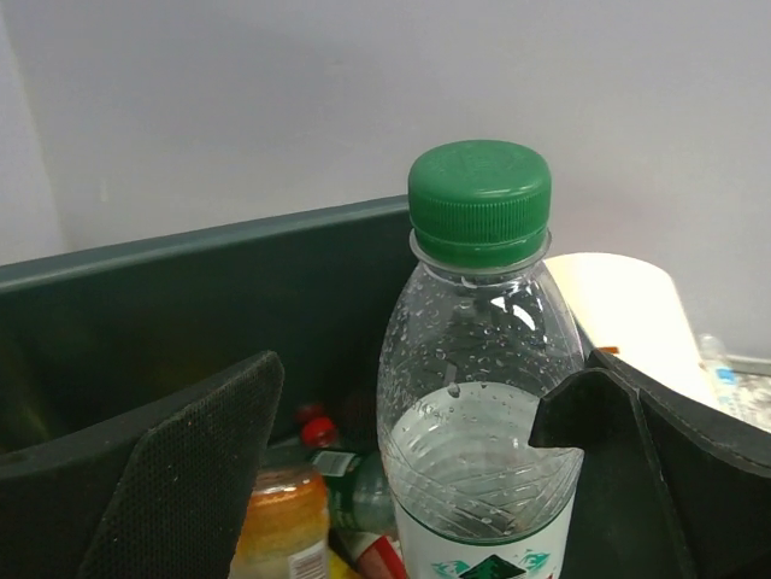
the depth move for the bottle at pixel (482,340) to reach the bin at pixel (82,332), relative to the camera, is farther
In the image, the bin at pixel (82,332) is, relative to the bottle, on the left.
